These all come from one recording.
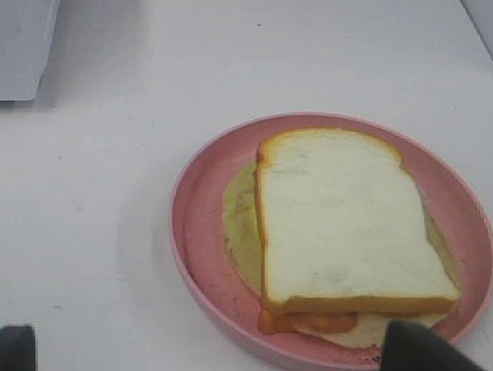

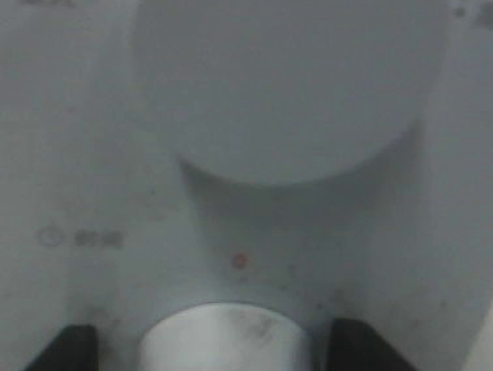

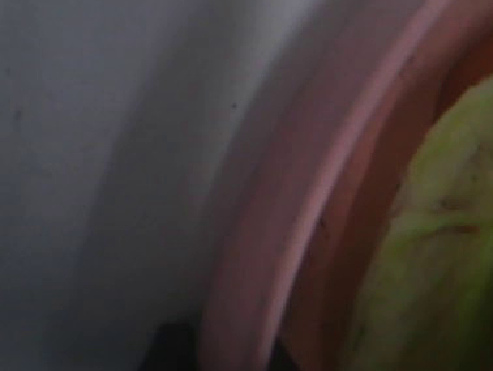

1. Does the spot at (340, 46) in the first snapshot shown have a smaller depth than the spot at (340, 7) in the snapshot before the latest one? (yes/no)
No.
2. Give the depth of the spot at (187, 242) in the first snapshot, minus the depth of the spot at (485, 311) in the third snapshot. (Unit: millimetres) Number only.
327
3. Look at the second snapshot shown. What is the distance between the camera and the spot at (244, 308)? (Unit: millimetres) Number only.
120
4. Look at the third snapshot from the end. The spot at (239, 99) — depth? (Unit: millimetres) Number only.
559
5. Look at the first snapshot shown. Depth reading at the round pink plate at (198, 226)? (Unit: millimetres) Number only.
445
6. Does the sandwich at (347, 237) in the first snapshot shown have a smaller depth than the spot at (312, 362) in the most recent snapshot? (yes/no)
No.
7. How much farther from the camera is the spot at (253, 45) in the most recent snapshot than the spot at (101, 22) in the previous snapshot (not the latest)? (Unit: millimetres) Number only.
35
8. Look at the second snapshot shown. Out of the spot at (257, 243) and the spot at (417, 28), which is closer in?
spot at (417, 28)
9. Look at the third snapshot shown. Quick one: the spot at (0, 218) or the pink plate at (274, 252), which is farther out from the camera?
spot at (0, 218)
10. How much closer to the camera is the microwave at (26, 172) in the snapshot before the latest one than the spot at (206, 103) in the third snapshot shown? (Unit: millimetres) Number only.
20
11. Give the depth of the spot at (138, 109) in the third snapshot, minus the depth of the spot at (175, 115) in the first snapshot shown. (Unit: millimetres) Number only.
-421
